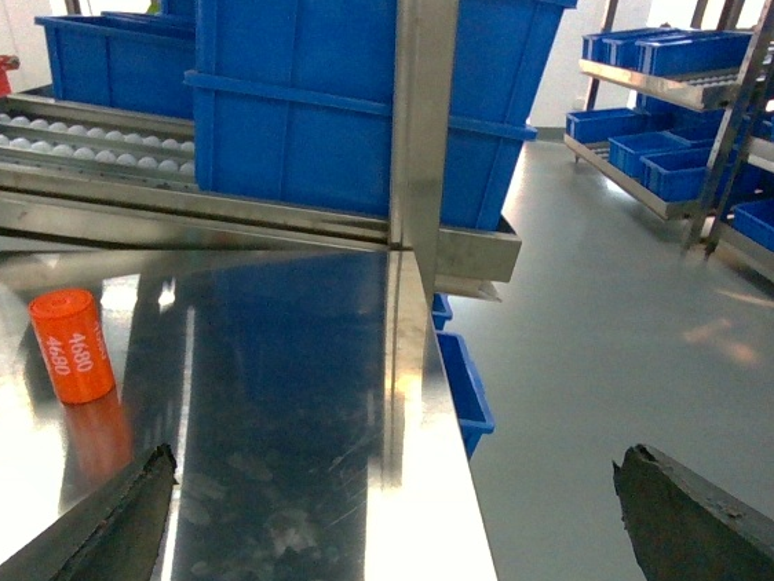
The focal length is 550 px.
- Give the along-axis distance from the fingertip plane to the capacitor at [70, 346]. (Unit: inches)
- Approx. 11.0 inches
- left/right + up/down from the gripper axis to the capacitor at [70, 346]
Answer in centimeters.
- Left: 22.2 centimeters / down: 14.7 centimeters
